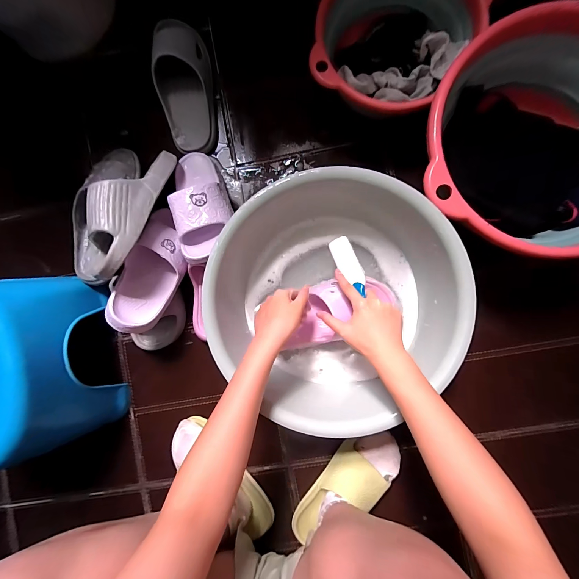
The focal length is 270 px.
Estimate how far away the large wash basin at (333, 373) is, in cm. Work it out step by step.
Edge pixels: (202, 301), (477, 301)
Actual size parallel to the image plane ≈ 46.2 cm
Size in pixels = 477 − 202 = 275 px
Distance = focal length × actual size / size in pixels = 270 × 46.2 / 275 = 45.4 cm
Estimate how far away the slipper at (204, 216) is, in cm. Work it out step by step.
Edge pixels: (180, 159), (207, 259)
Actual size parallel to the image plane ≈ 18.5 cm
Size in pixels = √((207 − 180)² + (259 − 159)²) = 104 px
Distance = focal length × actual size / size in pixels = 270 × 18.5 / 104 = 48.0 cm
